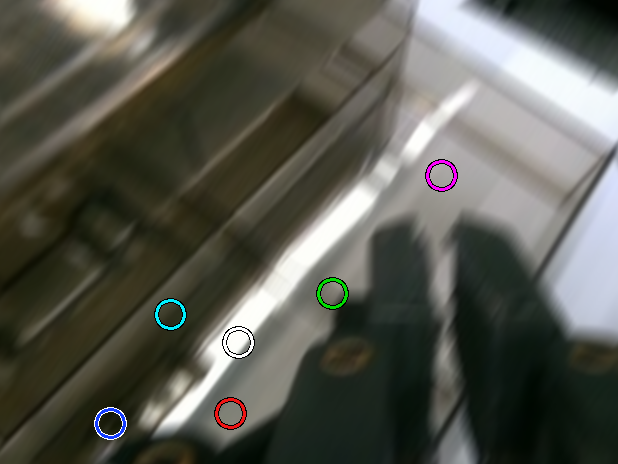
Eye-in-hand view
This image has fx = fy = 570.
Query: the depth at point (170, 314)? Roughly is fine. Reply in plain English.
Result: Somewhere near 146mm.
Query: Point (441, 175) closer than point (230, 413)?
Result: nope
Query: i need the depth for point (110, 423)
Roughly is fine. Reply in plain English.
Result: The camera is 149mm from point (110, 423).
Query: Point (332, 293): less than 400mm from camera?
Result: yep
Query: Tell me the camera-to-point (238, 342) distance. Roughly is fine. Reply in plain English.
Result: Depth: 175mm.
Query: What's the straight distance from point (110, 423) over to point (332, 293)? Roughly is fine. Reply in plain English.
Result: roughly 73mm
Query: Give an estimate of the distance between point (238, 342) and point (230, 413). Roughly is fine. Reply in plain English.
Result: ~21mm
